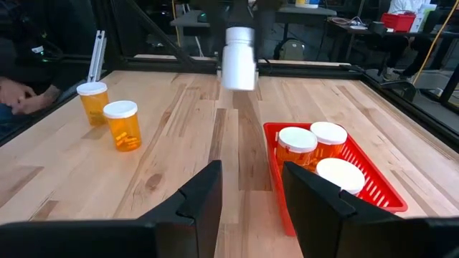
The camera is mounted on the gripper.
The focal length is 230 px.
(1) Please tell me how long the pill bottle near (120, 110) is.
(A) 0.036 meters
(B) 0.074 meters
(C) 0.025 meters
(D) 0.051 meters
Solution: (B) 0.074 meters
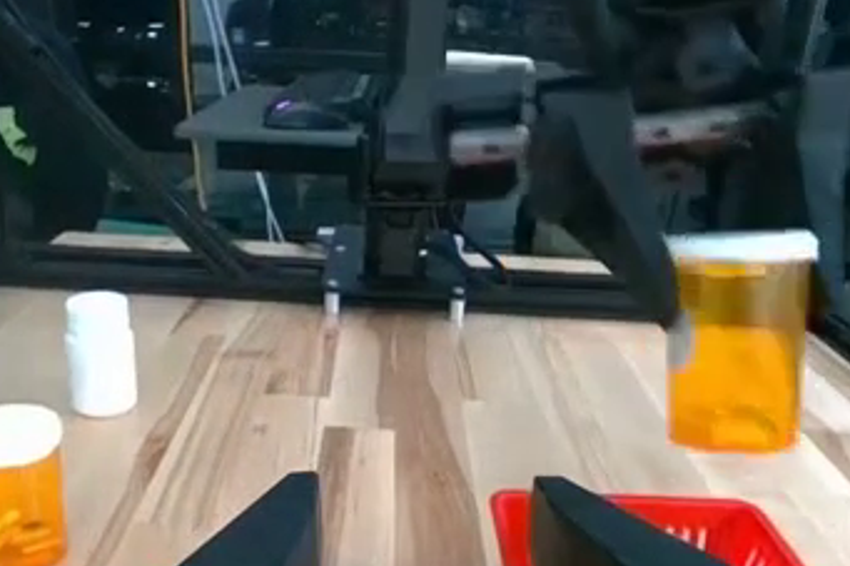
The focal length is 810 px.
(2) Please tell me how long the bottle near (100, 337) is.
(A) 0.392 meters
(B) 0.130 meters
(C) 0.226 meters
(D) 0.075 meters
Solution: (D) 0.075 meters
